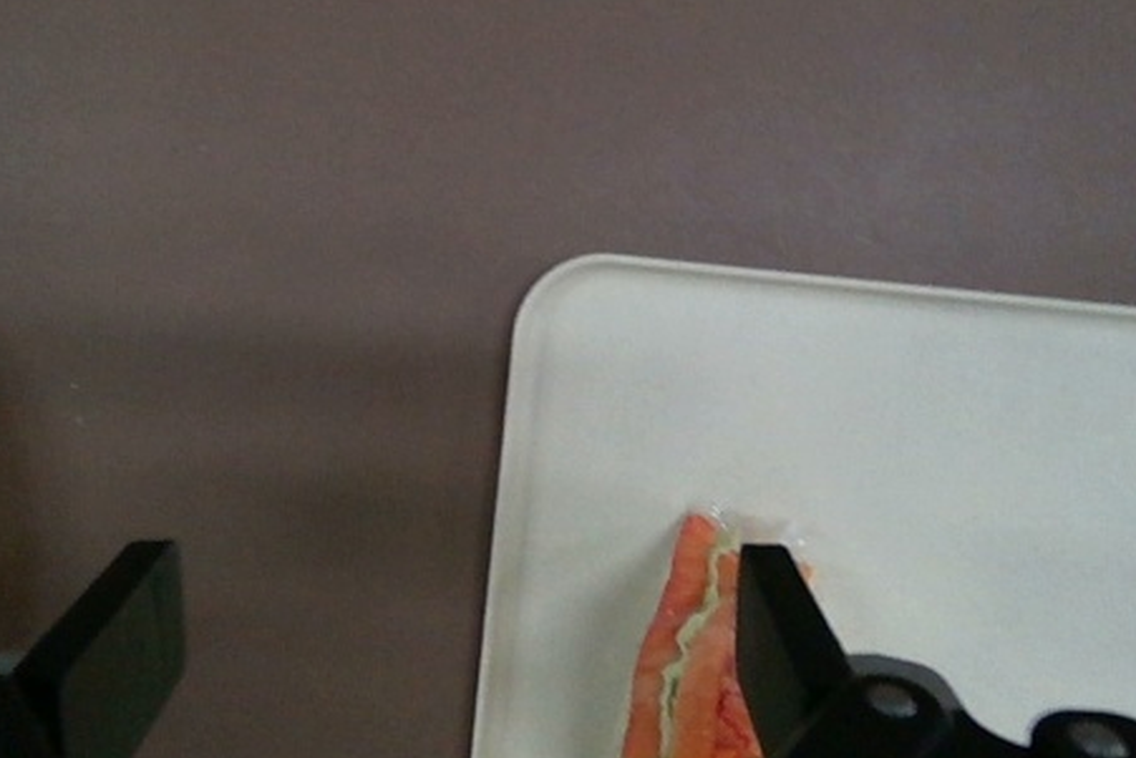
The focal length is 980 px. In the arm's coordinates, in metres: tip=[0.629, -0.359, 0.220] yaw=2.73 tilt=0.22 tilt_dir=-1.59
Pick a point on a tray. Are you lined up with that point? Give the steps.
Tray: at (1069, 504)
Where the gripper would land: (554, 405)
Offset right in the image ~ 0.191 m
Offset up in the image ~ -0.037 m
Image right, in the arm's axes = (cos(yaw), sin(yaw)) = (cos(2.73), sin(2.73)) = (-0.916, 0.400)
Image up, in the arm's axes = (-sin(yaw), cos(yaw)) = (-0.400, -0.916)
Move = offset right * image right + offset up * image up = 0.191 * (-0.916, 0.400) + (-0.037) * (-0.400, -0.916) = (-0.160, 0.110) m
New position = tip + move = (0.629, -0.359) + (-0.160, 0.110) = (0.469, -0.249) m
Distance to move = sqrt((-0.160)**2 + 0.110**2) = 0.194 m
Lined up (within 0.02 m)? 0.194 >= 0.02, so no
